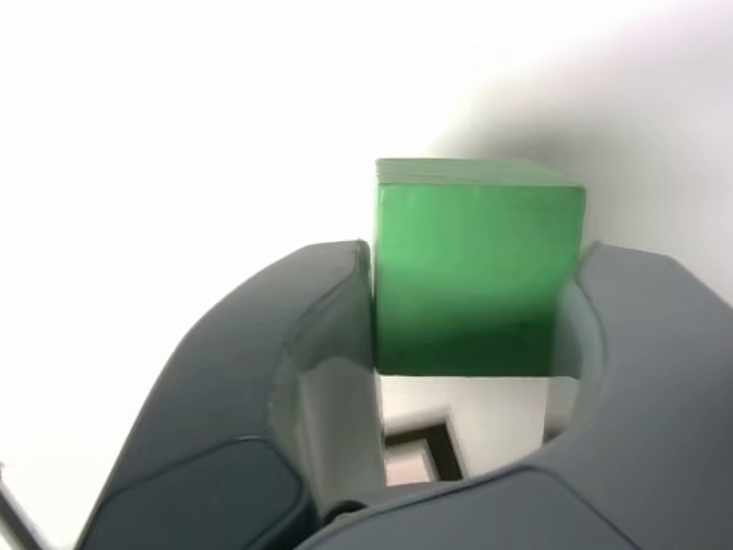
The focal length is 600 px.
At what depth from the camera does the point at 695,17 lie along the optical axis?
0.232 meters

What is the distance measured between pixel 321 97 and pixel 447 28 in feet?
0.189

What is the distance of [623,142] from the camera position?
25.1 centimetres

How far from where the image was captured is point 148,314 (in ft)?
0.987

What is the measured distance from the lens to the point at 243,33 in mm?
248

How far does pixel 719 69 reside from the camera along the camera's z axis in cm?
23.8

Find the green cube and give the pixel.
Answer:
(477, 265)

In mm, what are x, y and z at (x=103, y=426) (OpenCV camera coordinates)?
(-147, 85, 331)

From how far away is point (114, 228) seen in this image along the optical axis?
285 mm

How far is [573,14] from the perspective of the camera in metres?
0.236

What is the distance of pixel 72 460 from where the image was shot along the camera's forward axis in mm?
342

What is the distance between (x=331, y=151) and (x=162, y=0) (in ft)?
0.295

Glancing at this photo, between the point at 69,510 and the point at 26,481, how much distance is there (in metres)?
0.031

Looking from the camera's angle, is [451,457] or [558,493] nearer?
[558,493]

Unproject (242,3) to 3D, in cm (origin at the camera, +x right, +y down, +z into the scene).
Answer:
(-5.0, -10.8, 24.4)

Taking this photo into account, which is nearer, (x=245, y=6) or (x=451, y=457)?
(x=245, y=6)

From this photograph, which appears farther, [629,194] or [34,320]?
[34,320]

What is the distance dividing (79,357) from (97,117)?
5.00 inches
